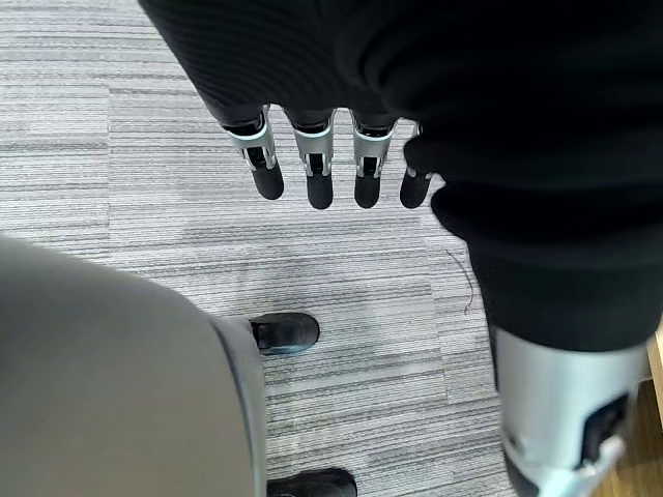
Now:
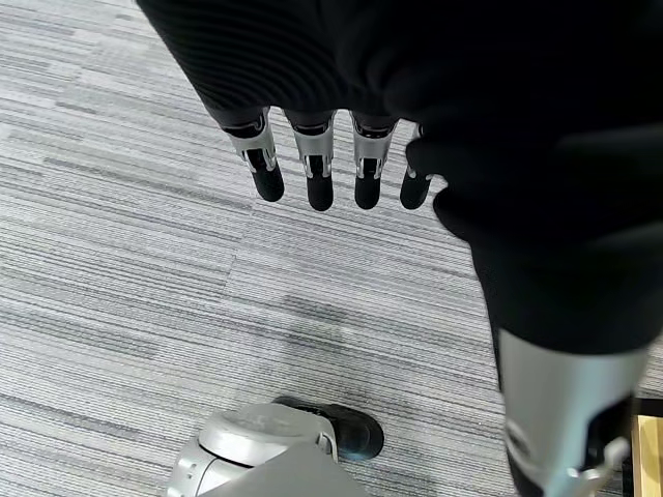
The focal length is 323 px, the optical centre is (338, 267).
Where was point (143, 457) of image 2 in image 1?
hidden
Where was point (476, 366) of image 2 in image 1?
[386, 240]
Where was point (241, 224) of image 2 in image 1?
[102, 166]
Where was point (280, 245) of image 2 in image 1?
[156, 179]
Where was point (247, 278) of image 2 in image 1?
[132, 223]
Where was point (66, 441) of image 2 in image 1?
hidden
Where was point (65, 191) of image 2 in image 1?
out of view
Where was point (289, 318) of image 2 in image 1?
[194, 251]
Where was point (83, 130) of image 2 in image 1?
out of view
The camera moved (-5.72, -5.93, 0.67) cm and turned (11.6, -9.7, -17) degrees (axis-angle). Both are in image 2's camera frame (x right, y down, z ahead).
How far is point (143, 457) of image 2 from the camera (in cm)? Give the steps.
Match in image 1: hidden, so can't triangulate
Depth ≈ 48.1 cm
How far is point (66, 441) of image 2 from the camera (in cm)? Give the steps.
Match in image 1: hidden, so can't triangulate
Depth ≈ 47.9 cm
